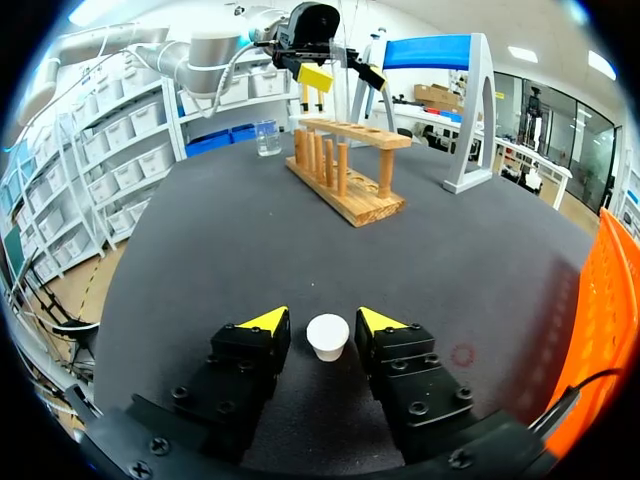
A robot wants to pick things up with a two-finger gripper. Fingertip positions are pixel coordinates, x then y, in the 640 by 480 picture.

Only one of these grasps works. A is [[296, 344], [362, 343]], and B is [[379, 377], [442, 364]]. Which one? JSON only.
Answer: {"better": "A", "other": "misses"}

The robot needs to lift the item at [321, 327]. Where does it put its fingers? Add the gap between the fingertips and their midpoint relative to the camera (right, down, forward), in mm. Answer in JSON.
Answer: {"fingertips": [[293, 349], [364, 341]], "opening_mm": 42, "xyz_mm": [3, 65, 110]}

